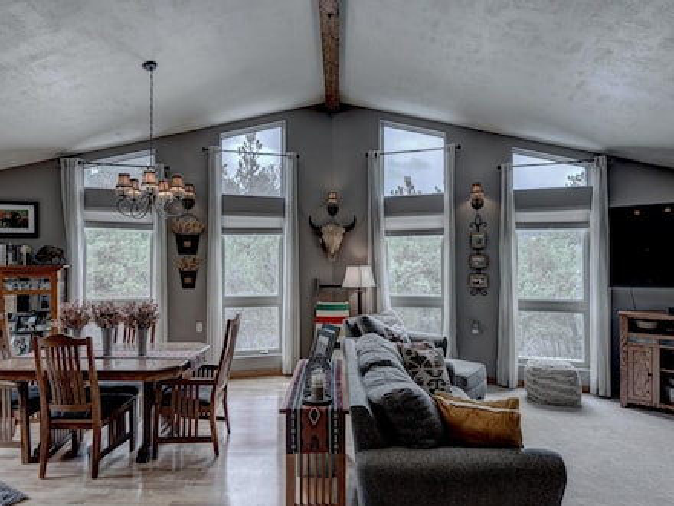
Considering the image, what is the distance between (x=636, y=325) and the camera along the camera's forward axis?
184 inches

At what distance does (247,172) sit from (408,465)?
472 cm

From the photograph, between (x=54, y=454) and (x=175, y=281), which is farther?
(x=175, y=281)

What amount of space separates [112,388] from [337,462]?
2.29m

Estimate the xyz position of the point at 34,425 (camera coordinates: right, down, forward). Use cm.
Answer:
(-292, 166, 421)

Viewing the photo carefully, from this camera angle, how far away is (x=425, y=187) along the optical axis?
6000mm

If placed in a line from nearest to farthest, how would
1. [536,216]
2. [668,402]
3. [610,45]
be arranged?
[610,45] < [668,402] < [536,216]

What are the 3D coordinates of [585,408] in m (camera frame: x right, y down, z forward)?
(2.60, 1.63, 4.66)

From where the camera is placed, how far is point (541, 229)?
5.59 metres

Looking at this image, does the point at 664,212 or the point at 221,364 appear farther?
the point at 664,212

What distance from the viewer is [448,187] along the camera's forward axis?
580 cm

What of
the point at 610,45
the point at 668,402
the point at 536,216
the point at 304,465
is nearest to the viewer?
the point at 304,465

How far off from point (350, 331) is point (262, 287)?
6.11 ft

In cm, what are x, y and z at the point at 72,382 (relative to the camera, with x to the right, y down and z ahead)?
(-189, 93, 313)

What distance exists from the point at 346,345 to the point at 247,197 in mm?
2902

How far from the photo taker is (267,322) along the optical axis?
6057 millimetres

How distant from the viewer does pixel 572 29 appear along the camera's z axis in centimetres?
319

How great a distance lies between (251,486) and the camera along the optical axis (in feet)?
9.73

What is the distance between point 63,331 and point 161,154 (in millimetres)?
2700

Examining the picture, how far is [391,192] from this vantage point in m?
6.08

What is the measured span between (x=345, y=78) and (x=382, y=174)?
133 centimetres

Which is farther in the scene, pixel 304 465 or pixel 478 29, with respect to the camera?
pixel 478 29

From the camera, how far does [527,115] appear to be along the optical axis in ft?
16.0
